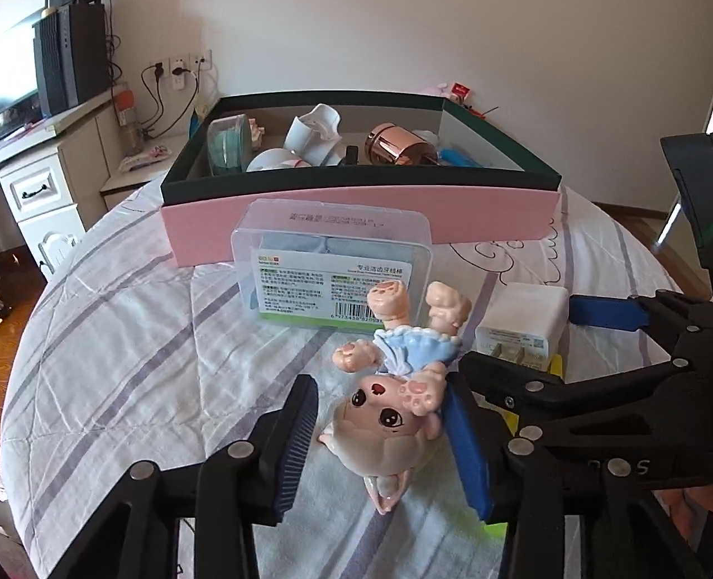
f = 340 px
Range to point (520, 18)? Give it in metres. 1.07 m
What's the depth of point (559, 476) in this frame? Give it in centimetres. 6 cm
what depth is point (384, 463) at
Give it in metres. 0.10 m
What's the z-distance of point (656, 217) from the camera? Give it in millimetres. 2170 mm
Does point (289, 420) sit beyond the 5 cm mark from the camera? yes
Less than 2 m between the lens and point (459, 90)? yes
